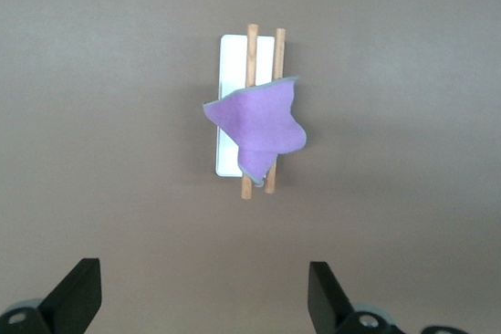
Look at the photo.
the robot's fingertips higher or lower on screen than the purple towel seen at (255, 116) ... Lower.
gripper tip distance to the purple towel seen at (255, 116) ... 34 cm.
